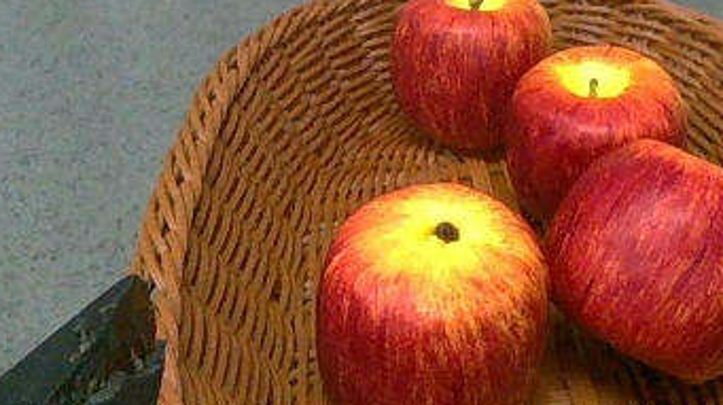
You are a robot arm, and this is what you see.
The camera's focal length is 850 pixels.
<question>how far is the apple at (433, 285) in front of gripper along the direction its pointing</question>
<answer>I'd say 8.9 cm.</answer>
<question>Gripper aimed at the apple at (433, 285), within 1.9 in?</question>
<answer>no</answer>
